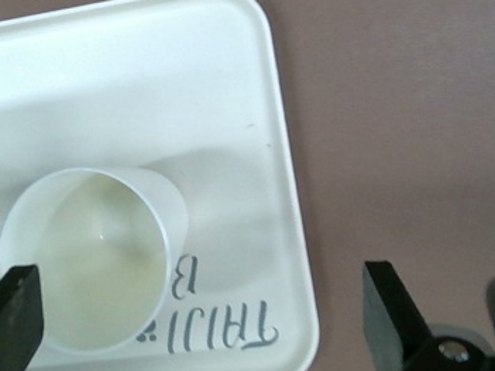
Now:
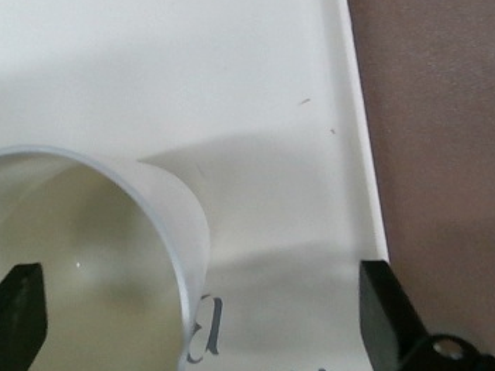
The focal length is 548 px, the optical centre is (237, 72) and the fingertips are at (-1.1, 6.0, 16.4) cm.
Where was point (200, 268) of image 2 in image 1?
[181, 238]
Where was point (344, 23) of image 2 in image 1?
[274, 75]
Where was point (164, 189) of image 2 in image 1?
[156, 186]
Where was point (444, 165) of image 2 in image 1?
[342, 166]
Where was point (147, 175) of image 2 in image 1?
[144, 177]
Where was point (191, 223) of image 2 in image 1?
[174, 208]
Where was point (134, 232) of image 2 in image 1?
[139, 213]
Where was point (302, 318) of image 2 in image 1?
[249, 267]
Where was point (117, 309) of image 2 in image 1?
[128, 264]
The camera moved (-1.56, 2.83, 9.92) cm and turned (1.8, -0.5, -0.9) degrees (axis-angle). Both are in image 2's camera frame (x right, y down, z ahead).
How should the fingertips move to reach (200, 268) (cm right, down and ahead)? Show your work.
Same point in image 1: (181, 238)
Lens distortion: small
With the camera's turn undone = (181, 238) rotated by (-1.8, 0.5, 0.9) degrees = (183, 256)
Shift in x = 183 − 200 = -17 px
Pixels from centre = 183 − 237 = -54 px
Depth = (focal length × move right − pixels from centre × move ahead) ÷ shift = (548 × (-1.56) − (-54) × 9.92) ÷ (-17) = (-854.88 − (-535.68)) ÷ (-17) = -319.2 ÷ (-17) = 18.8 cm
Right of the camera = (x − centre x) × depth ÷ focal length = (200 − 237) × 18.8 ÷ 548 = -1.3 cm
Down from the camera = (y − centre y) × depth ÷ focal length = (268 − 72) × 18.8 ÷ 548 = 6.7 cm
From the fingertips = (right, down, depth) − fingertips = (-1.3, 6.7, 18.8) − (-1.1, 6.0, 16.4) = (-0.2, 0.7, 2.4) cm
Is that point where the fingertips would close? no
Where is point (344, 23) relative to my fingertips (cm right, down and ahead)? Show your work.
Same point in image 1: (274, 75)
Lens distortion: small
With the camera's turn undone = (274, 75) rotated by (-1.8, 0.5, 0.9) degrees = (279, 93)
Shift in y = 93 − 23 = 70 px
Pixels from centre = 93 − 72 = 21 px
Depth = (focal length × move down − pixels from centre × move ahead) ÷ shift = (548 × 2.83 − 21 × 9.92) ÷ 70 = (1550.84 − 208.32) ÷ 70 = 1342.52 ÷ 70 = 19.2 cm
Right of the camera = (x − centre x) × depth ÷ focal length = (344 − 237) × 19.2 ÷ 548 = 3.7 cm
Down from the camera = (y − centre y) × depth ÷ focal length = (23 − 72) × 19.2 ÷ 548 = -1.7 cm
From the fingertips = (right, down, depth) − fingertips = (3.7, -1.7, 19.2) − (-1.1, 6.0, 16.4) = (4.8, -7.7, 2.8) cm
Is that point where the fingertips would close? no
